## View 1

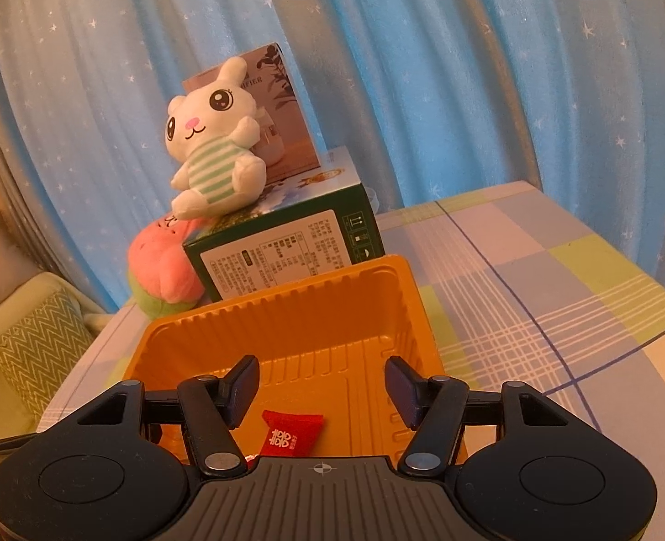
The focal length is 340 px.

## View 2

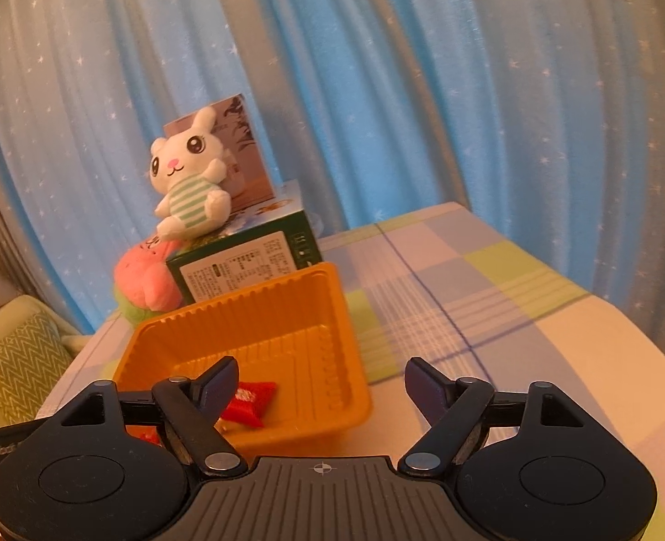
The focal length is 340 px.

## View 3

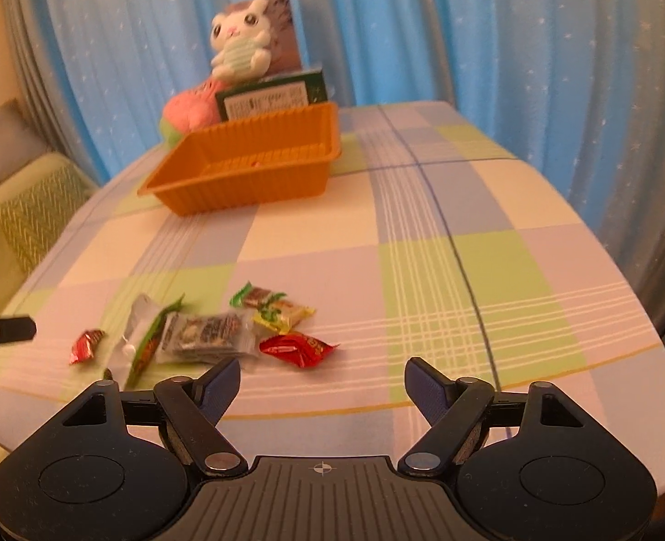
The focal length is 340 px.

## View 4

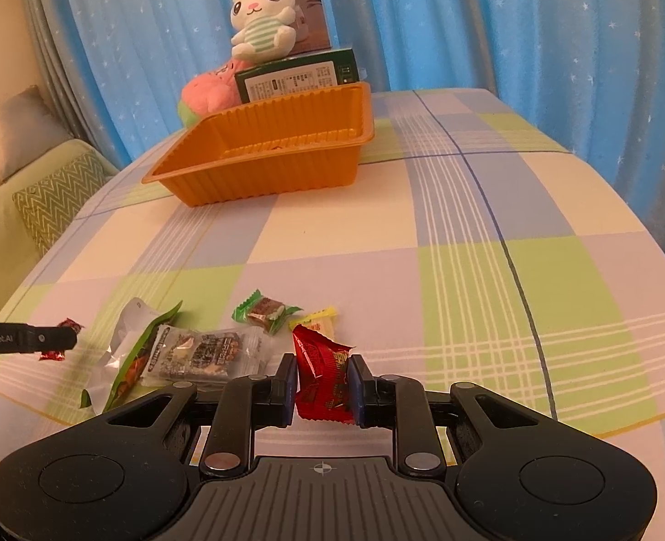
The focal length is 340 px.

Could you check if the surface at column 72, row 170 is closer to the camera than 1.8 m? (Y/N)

Y

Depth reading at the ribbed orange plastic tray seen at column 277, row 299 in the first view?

around 0.303 m

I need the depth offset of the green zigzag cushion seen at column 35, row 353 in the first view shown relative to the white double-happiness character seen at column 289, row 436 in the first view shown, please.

around 0.572 m

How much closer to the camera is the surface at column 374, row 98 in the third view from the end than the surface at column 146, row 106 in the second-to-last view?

0.369 m

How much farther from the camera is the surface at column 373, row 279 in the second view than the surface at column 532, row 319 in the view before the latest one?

0.250 m

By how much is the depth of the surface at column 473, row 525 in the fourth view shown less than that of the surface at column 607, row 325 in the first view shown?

0.189 m

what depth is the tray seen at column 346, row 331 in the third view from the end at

around 0.291 m

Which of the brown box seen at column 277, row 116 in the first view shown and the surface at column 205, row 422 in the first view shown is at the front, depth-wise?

the surface at column 205, row 422 in the first view shown

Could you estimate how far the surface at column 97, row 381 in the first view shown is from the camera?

around 0.400 m

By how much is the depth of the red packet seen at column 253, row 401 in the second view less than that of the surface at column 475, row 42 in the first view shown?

0.126 m

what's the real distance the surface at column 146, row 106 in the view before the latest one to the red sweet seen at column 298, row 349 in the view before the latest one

around 1.245 m

